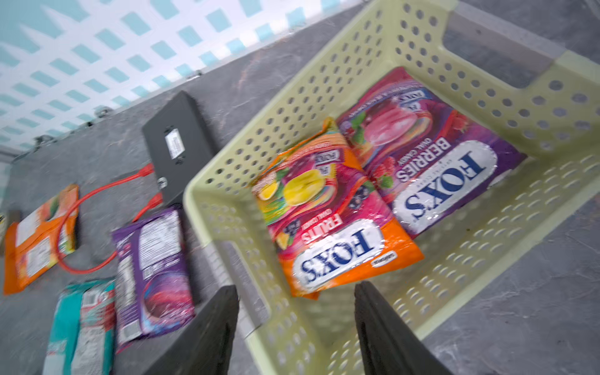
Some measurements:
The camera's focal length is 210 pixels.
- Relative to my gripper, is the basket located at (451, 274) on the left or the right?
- Aligning the TCP with the basket requires a shift to the right.
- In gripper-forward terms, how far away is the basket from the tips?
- Counting only the direction the gripper points, the basket is ahead of the jaw tips by 5.2 centimeters.
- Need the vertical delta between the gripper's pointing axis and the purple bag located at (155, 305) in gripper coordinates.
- According to the wrist camera, the purple bag located at (155, 305) sits relative to the claw's center line at 16.1 centimeters down.
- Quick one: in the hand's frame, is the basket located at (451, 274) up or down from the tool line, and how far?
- The up/down move of the end effector in its own frame that lines it up with the basket located at (451, 274) is 4.2 centimeters down.
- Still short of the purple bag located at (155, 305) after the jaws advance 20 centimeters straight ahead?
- Nope
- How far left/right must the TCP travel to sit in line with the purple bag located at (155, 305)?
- The side-to-side move that centers the gripper on the purple bag located at (155, 305) is 17.9 centimeters left.
